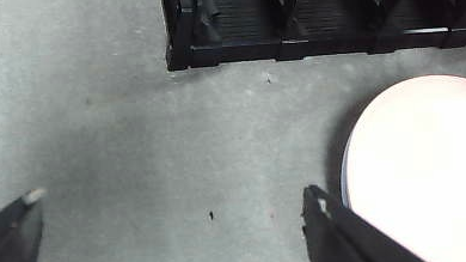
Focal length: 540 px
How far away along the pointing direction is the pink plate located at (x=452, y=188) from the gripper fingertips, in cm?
24.2 centimetres or so.

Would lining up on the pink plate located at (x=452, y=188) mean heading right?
Yes

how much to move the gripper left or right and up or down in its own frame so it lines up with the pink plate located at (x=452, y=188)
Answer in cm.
It's 20.4 centimetres to the right and 14.8 centimetres down in the gripper's frame.

